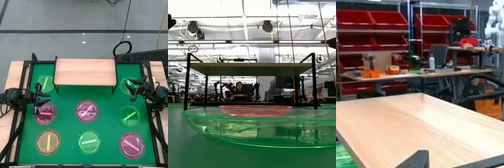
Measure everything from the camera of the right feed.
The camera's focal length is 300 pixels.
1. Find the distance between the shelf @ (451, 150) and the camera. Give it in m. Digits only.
0.28
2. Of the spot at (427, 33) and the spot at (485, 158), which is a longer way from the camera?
spot at (427, 33)
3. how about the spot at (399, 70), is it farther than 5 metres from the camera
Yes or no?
No
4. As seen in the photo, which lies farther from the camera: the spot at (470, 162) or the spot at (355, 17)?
spot at (355, 17)
